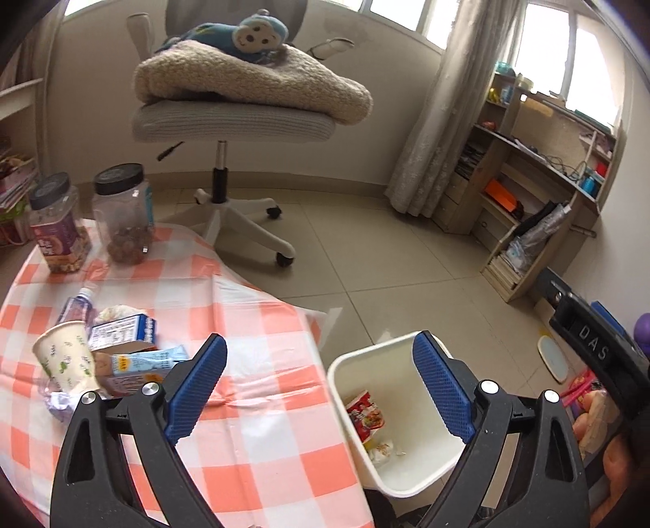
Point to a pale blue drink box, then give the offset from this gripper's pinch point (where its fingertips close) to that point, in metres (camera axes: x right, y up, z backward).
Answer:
(148, 362), offset (-0.179, -0.062, -0.073)

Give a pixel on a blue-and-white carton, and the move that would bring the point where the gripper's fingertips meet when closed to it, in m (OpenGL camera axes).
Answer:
(122, 331), offset (-0.246, -0.043, -0.103)

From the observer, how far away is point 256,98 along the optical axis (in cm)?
39.8

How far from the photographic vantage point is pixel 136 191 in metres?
0.303

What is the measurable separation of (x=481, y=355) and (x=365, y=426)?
584 millimetres

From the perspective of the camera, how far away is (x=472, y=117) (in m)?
0.999

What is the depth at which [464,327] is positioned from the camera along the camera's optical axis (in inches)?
32.96

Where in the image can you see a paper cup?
[67,360]

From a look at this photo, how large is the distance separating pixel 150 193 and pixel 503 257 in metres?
1.455

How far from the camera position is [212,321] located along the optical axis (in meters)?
0.323

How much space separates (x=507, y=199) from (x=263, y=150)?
1414mm

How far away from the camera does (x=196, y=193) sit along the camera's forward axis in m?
0.944

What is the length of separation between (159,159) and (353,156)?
1051 millimetres

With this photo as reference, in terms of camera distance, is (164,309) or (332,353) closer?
(164,309)

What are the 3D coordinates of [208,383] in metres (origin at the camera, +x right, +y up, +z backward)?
(-0.044, -0.046, -0.086)

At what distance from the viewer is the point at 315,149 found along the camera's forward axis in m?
1.230

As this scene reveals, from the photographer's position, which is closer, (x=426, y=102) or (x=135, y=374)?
(x=135, y=374)

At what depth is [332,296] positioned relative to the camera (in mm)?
802

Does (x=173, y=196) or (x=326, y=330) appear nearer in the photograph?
(x=326, y=330)

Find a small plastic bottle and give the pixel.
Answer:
[75, 307]

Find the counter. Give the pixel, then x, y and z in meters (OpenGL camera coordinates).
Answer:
(252, 427), at (-0.076, -0.178, -0.235)

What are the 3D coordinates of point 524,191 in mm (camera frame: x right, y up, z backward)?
(1259, 476, -1107)
